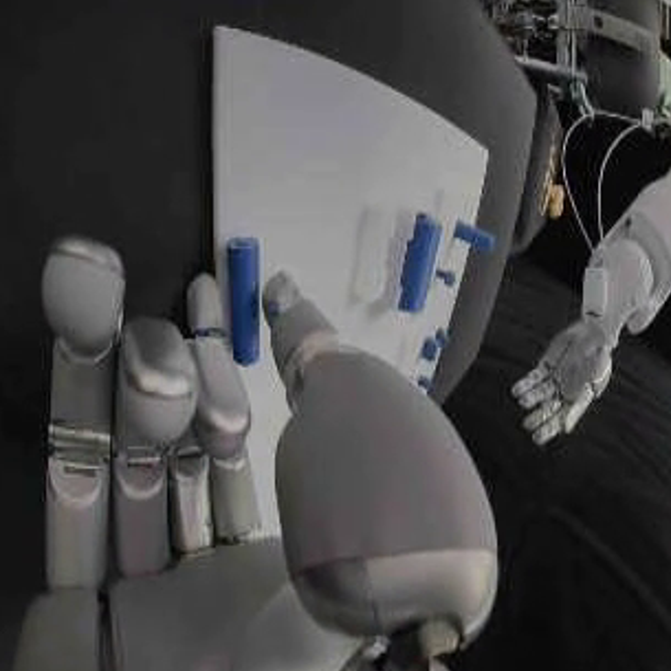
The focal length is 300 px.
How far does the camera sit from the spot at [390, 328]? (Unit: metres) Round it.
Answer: roughly 0.29 metres
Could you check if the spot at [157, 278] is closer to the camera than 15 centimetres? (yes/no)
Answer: yes
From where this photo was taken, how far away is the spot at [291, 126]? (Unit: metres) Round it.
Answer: roughly 0.14 metres
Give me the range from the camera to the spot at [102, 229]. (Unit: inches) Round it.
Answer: roughly 3 inches
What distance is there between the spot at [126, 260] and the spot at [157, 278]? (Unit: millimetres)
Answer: roughly 16 millimetres
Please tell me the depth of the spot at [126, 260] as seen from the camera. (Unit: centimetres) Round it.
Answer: roughly 10 centimetres
